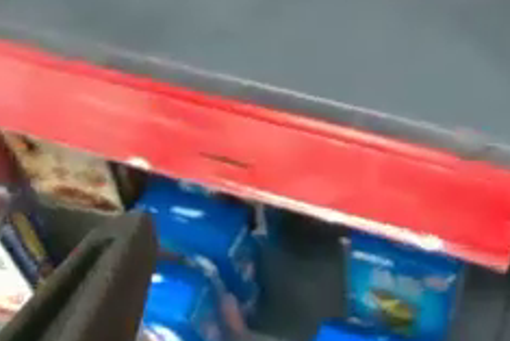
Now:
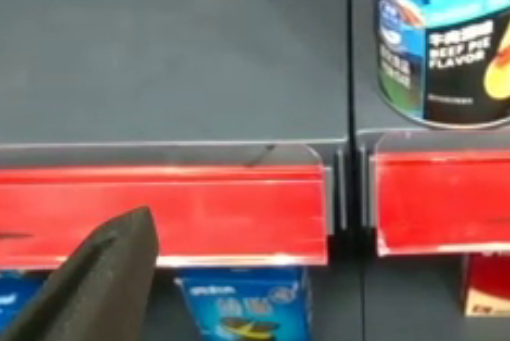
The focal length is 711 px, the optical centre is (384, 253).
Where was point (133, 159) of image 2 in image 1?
[361, 125]
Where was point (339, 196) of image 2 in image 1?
out of view
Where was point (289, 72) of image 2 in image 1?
out of view
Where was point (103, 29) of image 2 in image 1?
out of view
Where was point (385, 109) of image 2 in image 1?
out of view
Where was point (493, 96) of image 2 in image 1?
out of view
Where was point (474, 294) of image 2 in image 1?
out of view
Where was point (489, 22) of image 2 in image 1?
out of view
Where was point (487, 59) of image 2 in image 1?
out of view
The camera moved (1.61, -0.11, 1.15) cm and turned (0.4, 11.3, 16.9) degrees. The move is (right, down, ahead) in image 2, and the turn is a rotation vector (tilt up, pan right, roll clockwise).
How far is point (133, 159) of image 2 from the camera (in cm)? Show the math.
Same point in image 1: (361, 125)
Lens distortion: small
Without the rotation = (361, 125) rotated by (-0.4, -11.3, -16.9) degrees = (183, 160)
Disparity in x = 183 − 133 = 50 px
Pixels from centre = 183 − 384 = -201 px
Depth = (focal length × move right − pixels from centre × move ahead) / disparity = (711 × 1.61 − (-201) × 1.15) / 50 = (1144.71 − (-231.15)) / 50 = 1375.86 / 50 = 27.5 cm
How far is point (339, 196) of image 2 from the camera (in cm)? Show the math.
Same point in image 1: out of view, so can't triangulate
Depth ≈ 29.0 cm
